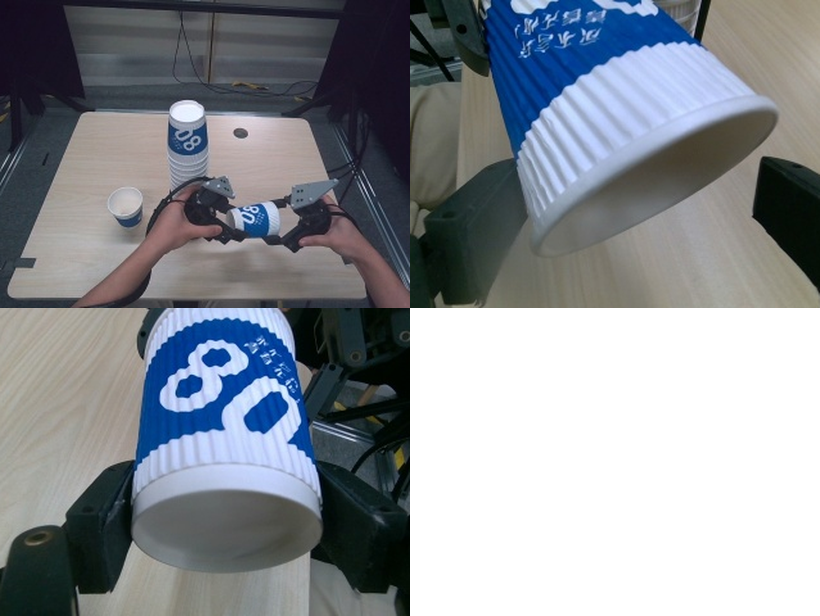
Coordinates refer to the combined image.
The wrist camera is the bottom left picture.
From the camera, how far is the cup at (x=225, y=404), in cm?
approximately 7.5 cm
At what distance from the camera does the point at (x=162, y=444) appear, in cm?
approximately 7.5 cm
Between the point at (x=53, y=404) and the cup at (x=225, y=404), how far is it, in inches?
approximately 9.5 in
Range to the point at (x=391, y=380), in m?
approximately 1.284 m
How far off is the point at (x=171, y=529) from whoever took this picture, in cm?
approximately 7.7 cm
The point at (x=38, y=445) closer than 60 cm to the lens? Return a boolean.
true
